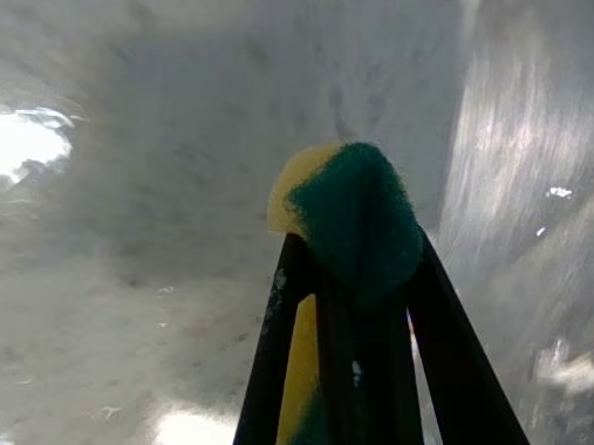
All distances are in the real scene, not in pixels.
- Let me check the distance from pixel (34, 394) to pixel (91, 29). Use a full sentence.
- The estimated distance from pixel (91, 29) to pixel (34, 394) is 0.089 m.
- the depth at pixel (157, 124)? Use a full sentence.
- Pixel (157, 124) sits 0.171 m from the camera.
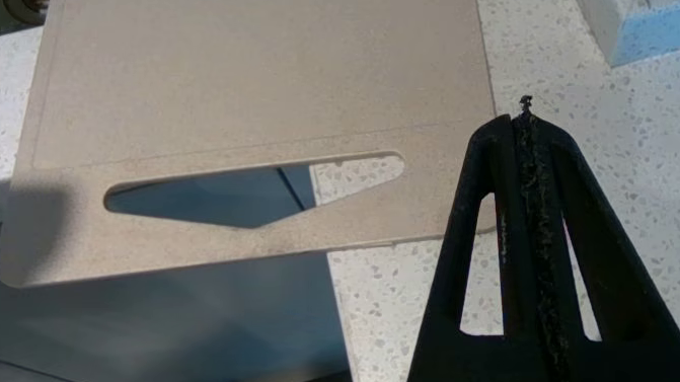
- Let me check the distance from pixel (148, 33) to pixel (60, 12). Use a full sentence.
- The estimated distance from pixel (60, 12) to pixel (148, 33) is 0.056 m.
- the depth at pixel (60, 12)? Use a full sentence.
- Pixel (60, 12) sits 0.377 m from the camera.
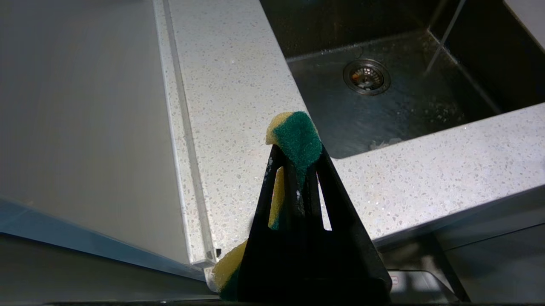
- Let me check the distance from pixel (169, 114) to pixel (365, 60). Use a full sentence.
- The estimated distance from pixel (365, 60) to pixel (169, 114) is 0.587 m.
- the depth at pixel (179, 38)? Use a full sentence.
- Pixel (179, 38) sits 0.438 m from the camera.
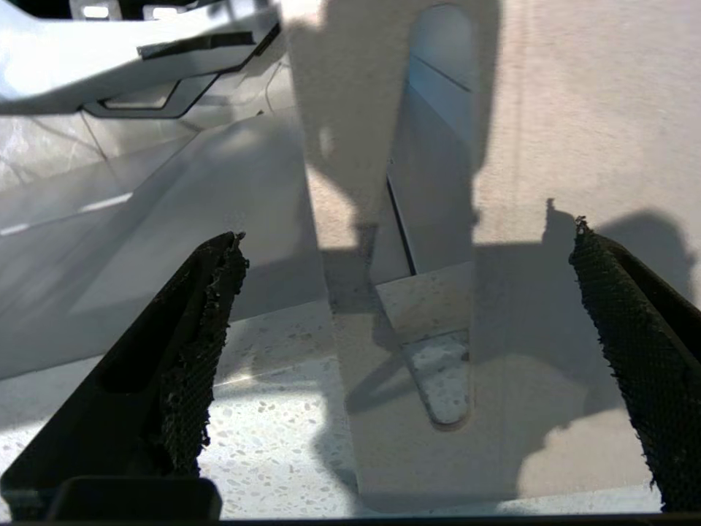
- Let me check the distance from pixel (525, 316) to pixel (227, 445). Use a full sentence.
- The estimated distance from pixel (227, 445) to pixel (525, 316) is 0.129 m.
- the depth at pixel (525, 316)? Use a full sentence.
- Pixel (525, 316) sits 0.160 m from the camera.
